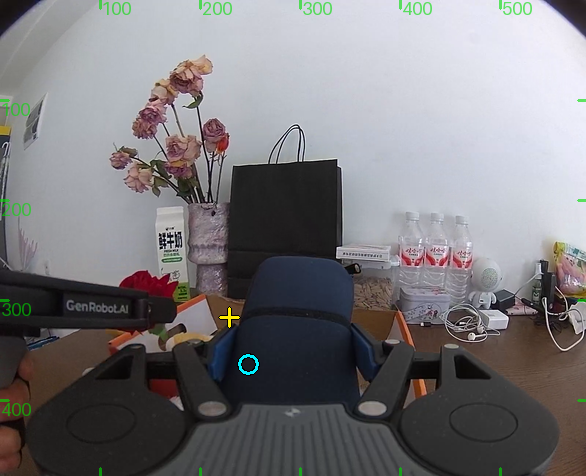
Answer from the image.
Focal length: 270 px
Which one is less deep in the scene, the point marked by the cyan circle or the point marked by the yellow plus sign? It looks like the point marked by the cyan circle is nearer.
